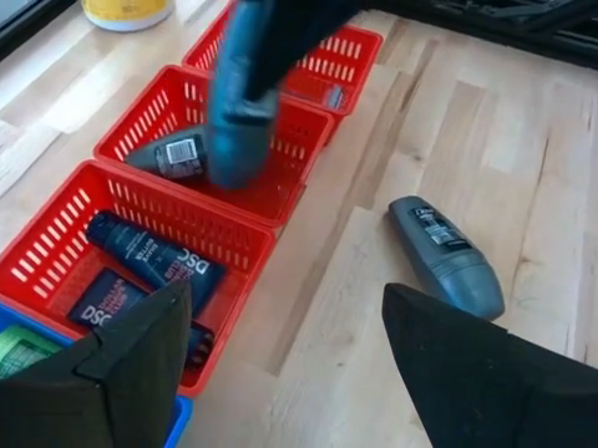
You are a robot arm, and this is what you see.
From the hand's current position, the green packet is to the left.
From the fingertips, the distance to the grey oval container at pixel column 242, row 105 comes to 153 mm.
The axial distance from the jaws to the green packet is 91 mm.
